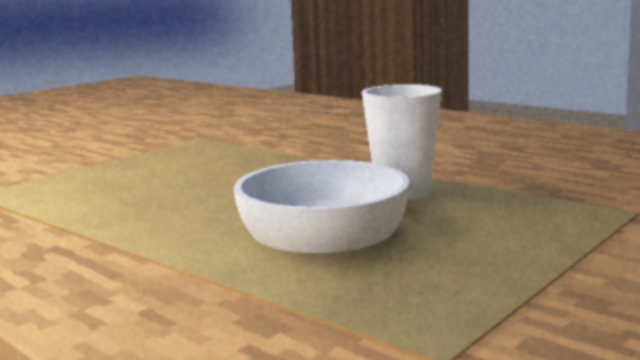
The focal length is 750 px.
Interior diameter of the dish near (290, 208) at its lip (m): 0.13 m
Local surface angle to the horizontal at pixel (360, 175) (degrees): 82 deg
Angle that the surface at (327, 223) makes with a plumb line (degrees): 9 deg
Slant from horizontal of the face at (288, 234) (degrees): 71 deg
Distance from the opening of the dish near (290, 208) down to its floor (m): 0.03 m
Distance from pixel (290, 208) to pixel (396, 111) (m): 0.15 m
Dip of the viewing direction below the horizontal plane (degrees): 16 deg
